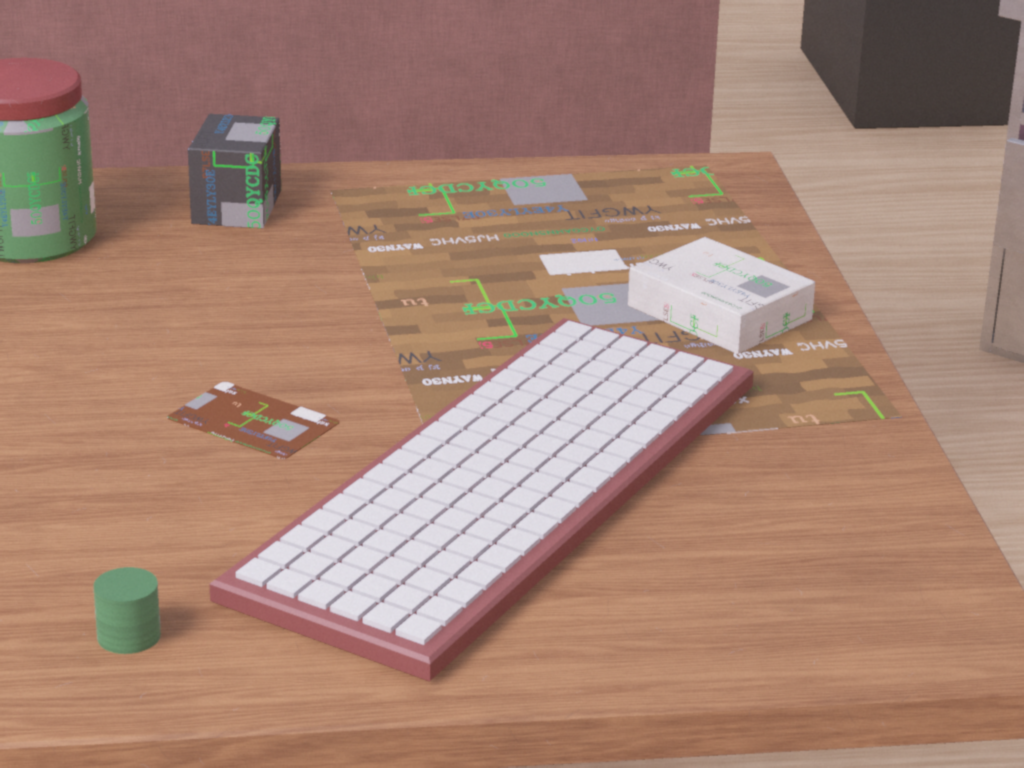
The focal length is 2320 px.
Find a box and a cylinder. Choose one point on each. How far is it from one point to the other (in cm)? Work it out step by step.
Box: pixel (721, 294), depth ≈ 142.9 cm
Cylinder: pixel (127, 610), depth ≈ 110.9 cm
Offset across the image ≈ 35.3 cm
Depth offset = 142.9 − 110.9 = 32.0 cm
Straight-line distance = √(offset across the image² + depth offset²) = √(35.3² + 32.0²) = 47.6 cm
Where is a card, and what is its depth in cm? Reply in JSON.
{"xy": [253, 420], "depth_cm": 132.9}
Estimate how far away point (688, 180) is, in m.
1.66
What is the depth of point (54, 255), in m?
1.51
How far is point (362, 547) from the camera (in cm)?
117.8
